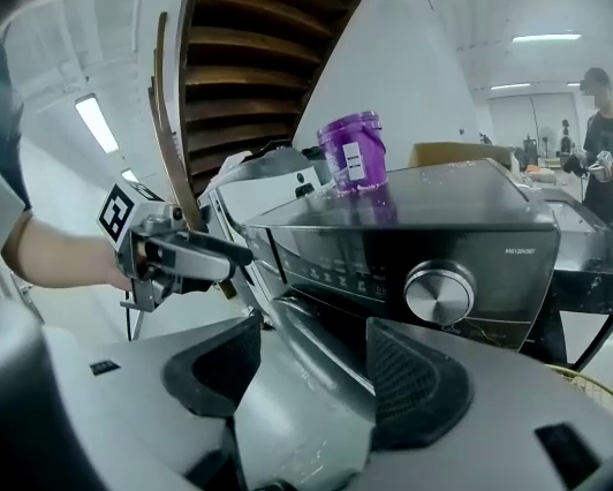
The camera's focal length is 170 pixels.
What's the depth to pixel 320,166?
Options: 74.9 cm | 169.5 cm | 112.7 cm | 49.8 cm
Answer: 112.7 cm
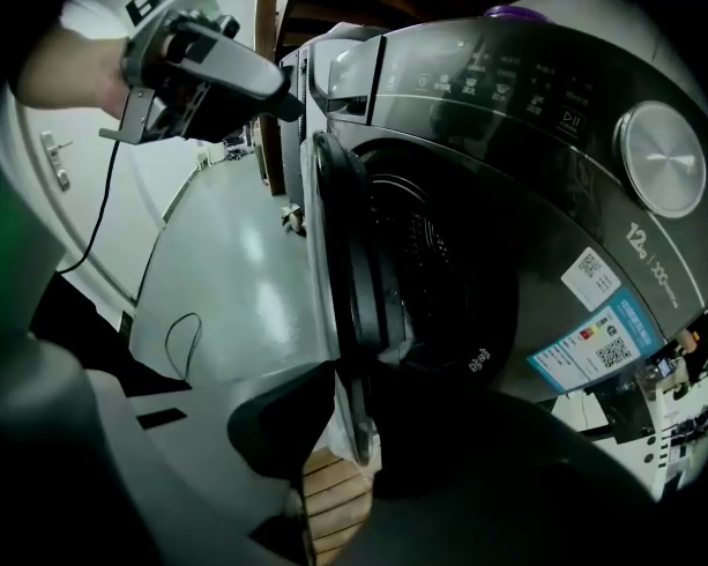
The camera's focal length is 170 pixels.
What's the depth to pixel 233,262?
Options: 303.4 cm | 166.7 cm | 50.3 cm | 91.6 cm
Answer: 91.6 cm
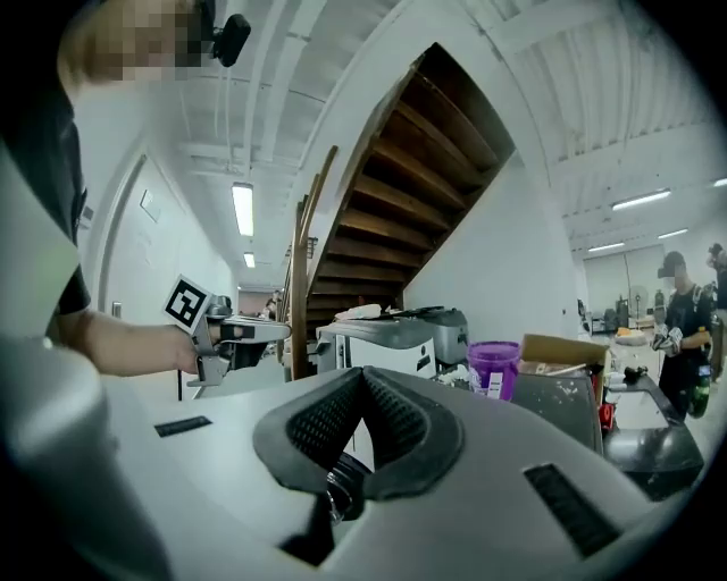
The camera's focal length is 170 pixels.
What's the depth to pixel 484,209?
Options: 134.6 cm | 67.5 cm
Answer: 134.6 cm
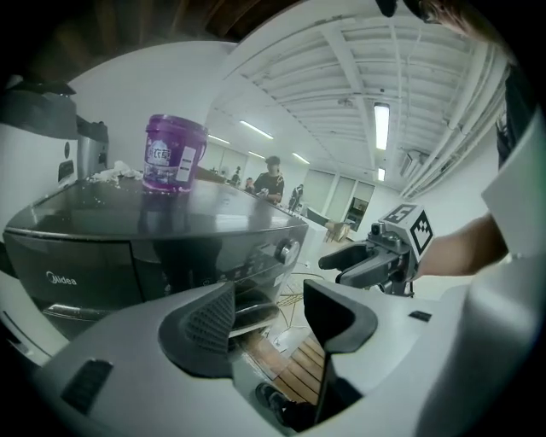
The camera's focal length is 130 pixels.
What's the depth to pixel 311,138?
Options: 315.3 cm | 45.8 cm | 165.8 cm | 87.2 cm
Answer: 315.3 cm
